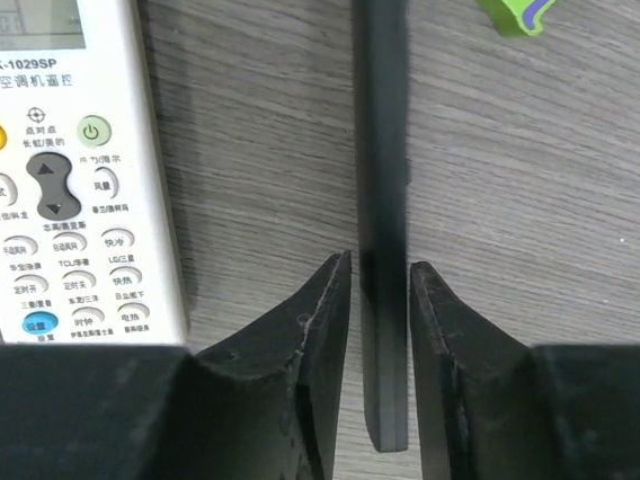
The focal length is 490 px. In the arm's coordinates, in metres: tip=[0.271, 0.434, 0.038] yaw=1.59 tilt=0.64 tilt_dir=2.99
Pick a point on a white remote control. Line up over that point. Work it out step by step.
White remote control: pixel (25, 40)
Where the gripper would land: (378, 270)
Offset right in the image ~ -0.087 m
Offset up in the image ~ 0.065 m
Image right, in the arm's axes = (cos(yaw), sin(yaw)) = (cos(1.59), sin(1.59)) = (-0.019, 1.000)
Image up, in the arm's axes = (-sin(yaw), cos(yaw)) = (-1.000, -0.019)
Move = offset right * image right + offset up * image up = -0.087 * (-0.019, 1.000) + 0.065 * (-1.000, -0.019) = (-0.063, -0.088) m
Target = tip + move = (0.271, 0.434) + (-0.063, -0.088) = (0.208, 0.346) m
Distance to move = sqrt((-0.063)**2 + (-0.088)**2) = 0.108 m
Already lined up (within 0.02 m)? 0.108 >= 0.02, so no
